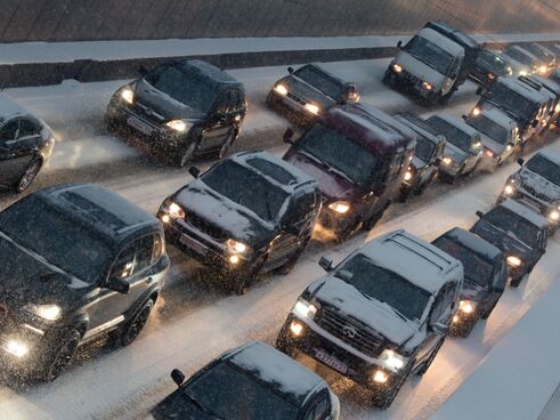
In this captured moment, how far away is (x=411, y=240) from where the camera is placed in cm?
1795

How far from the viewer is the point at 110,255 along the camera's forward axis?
13.0m

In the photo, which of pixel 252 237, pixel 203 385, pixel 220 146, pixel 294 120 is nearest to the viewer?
pixel 203 385

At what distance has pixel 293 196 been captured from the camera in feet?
58.9

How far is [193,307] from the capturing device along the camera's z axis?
16256mm

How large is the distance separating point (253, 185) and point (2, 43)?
803 cm

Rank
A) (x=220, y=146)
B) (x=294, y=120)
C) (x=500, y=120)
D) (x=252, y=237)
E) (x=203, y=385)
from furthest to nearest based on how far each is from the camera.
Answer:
1. (x=500, y=120)
2. (x=294, y=120)
3. (x=220, y=146)
4. (x=252, y=237)
5. (x=203, y=385)

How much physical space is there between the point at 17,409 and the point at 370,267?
20.7 ft

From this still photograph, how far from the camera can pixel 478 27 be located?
205 feet

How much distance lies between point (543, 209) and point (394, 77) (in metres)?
10.1

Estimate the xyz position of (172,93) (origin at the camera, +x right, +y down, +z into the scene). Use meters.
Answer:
(-2.10, -2.29, 22.22)

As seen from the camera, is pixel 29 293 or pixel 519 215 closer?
pixel 29 293

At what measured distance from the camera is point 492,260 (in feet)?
70.8

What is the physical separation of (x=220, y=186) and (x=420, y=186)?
11.4m

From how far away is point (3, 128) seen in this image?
1641 centimetres

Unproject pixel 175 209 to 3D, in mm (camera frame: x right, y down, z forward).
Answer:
(-1573, -9, 17042)

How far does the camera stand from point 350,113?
2264 cm

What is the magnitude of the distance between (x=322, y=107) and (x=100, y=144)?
962 centimetres

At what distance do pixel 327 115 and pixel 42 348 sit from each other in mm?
11228

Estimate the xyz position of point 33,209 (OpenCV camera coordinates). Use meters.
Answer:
(-2.83, -0.01, 13.08)

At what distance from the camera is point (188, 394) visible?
1087 centimetres

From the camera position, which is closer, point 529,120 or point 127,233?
point 127,233

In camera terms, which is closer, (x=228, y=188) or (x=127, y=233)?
(x=127, y=233)
